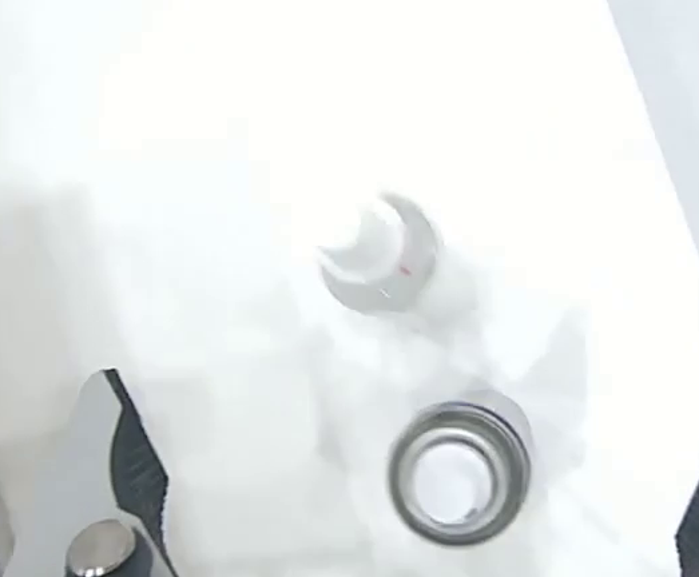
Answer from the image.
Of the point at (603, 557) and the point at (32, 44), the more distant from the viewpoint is the point at (32, 44).
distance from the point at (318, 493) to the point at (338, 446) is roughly 23 millimeters
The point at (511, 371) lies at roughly 274 millimeters from the camera.
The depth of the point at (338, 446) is 296 millimeters.
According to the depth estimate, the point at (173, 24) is 335 millimeters from the camera.
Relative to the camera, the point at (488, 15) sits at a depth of 289 millimeters.
